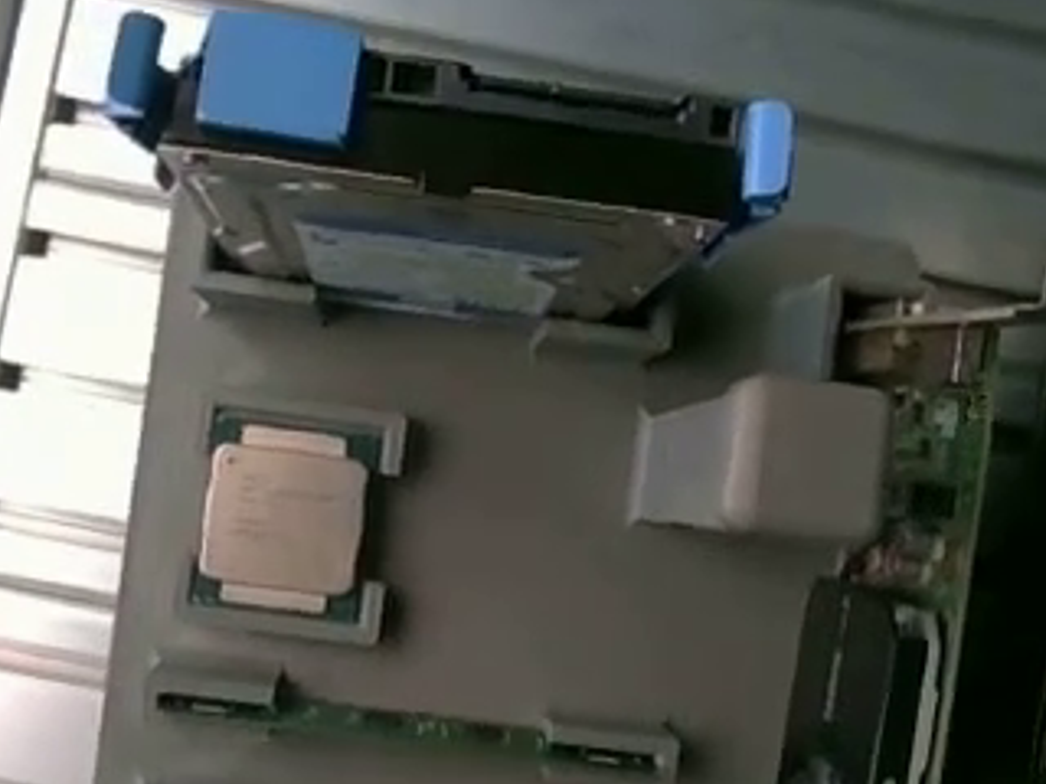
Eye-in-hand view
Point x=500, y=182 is 0.16 metres above the tabletop.
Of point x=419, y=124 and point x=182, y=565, point x=419, y=124 is higher.
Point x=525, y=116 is 0.16 metres above the tabletop.
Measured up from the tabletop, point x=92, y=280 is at 0.00 metres.
